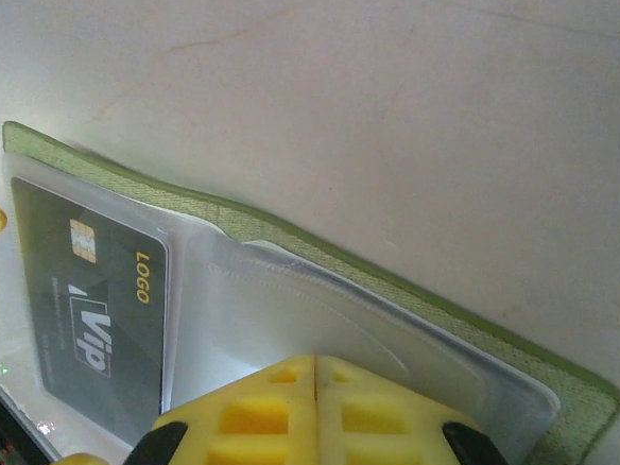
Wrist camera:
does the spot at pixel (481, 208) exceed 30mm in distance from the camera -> Yes.
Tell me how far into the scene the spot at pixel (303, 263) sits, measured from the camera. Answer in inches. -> 3.6in from the camera.
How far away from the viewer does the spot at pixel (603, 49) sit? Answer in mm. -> I'd say 54mm.
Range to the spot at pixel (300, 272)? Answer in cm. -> Around 9.2cm.
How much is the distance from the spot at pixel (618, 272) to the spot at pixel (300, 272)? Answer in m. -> That's roughly 0.057m.
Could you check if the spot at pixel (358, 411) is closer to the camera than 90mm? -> Yes.
